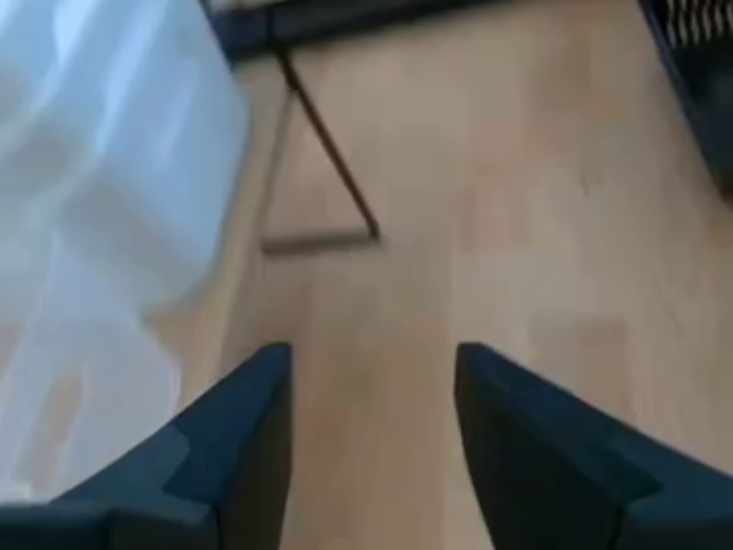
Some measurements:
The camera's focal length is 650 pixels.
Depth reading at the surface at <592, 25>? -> 45.4 cm
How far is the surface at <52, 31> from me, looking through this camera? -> 18.2 cm
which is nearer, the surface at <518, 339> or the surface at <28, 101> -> the surface at <28, 101>
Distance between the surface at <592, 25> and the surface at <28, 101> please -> 39.6 cm
